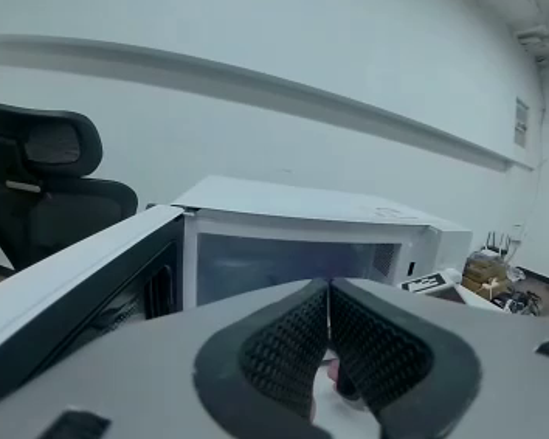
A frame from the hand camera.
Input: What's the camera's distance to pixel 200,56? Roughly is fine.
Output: It's roughly 98 centimetres from the lens.
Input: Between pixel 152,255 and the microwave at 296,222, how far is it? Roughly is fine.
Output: approx 16 centimetres
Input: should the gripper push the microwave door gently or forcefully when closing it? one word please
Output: gently
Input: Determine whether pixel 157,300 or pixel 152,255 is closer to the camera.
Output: Pixel 152,255, I think.
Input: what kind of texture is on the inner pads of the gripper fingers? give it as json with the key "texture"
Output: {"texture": "bumpy grid"}
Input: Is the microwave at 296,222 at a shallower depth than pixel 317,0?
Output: Yes
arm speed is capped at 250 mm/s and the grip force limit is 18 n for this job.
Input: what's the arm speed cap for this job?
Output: 250 mm/s
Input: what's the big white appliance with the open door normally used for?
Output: it's normally used for heating up food.
